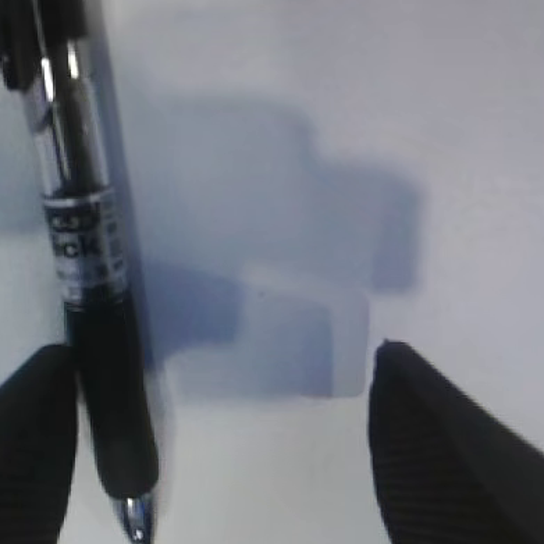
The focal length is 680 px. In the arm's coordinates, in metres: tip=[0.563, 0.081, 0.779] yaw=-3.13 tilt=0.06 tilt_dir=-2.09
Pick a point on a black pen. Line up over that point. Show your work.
Black pen: pixel (89, 263)
Where the gripper would land: (222, 371)
Error right in the image ≈ -0.023 m
Error up in the image ≈ 0.025 m
Image right, in the arm's axes = (cos(yaw), sin(yaw)) = (cos(-3.13), sin(-3.13)) = (-1.000, -0.012)
Image up, in the arm's axes = (-sin(yaw), cos(yaw)) = (0.012, -1.000)
Move = error right * image right + error up * image up = -0.023 * (-1.000, -0.012) + 0.025 * (0.012, -1.000) = (0.023, -0.025) m
Target = tip + move = (0.563, 0.081) + (0.023, -0.025) = (0.586, 0.056) m
Length of the move = sqrt(0.023^2 + (-0.025)^2) = 0.034 m
Lined up before the move (within 0.02 m)? 0.034 >= 0.02, so no
